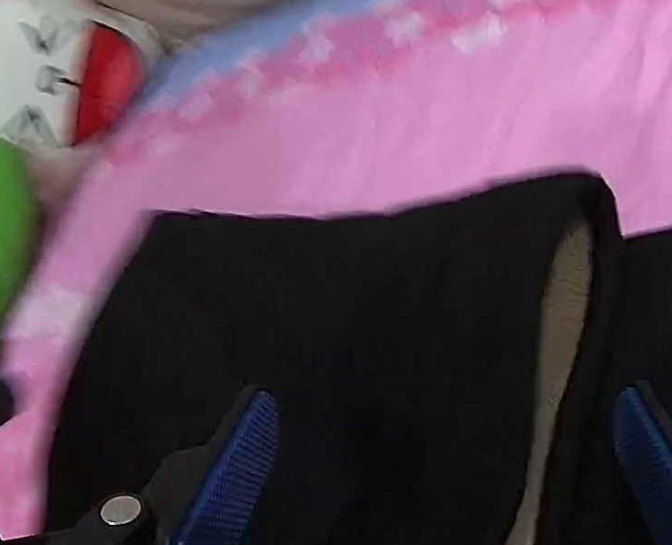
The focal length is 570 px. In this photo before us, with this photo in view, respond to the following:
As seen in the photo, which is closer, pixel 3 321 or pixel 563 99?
pixel 563 99

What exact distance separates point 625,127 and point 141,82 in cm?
74.4

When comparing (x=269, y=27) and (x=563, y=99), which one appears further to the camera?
(x=269, y=27)

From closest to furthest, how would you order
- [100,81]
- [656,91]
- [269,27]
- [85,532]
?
[85,532], [656,91], [269,27], [100,81]

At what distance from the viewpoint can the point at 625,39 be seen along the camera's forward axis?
0.247 meters

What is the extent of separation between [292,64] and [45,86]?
1.596 ft

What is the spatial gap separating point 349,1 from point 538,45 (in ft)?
0.853

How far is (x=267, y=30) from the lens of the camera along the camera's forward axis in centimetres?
58.2

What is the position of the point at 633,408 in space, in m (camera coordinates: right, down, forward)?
(0.055, 0.027, 0.094)

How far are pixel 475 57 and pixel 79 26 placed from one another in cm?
67.9

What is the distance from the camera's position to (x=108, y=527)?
74mm

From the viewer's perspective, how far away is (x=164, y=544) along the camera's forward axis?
7.3 centimetres

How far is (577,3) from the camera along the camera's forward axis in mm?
287

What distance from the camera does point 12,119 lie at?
727 mm

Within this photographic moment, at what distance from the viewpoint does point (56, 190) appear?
746 millimetres

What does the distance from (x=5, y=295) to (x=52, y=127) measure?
27.0cm

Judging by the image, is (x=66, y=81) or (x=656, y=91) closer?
(x=656, y=91)

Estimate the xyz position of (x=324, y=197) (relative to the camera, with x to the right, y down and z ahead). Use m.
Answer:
(-0.007, -0.042, 0.319)

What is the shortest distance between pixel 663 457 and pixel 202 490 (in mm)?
75

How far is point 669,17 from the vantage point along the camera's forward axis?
23.5 cm

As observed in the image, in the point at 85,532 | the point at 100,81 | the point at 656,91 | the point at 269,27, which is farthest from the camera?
the point at 100,81

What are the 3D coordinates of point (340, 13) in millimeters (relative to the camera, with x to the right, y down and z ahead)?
(-3, -237, 485)

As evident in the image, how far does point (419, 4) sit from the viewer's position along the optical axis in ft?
1.320
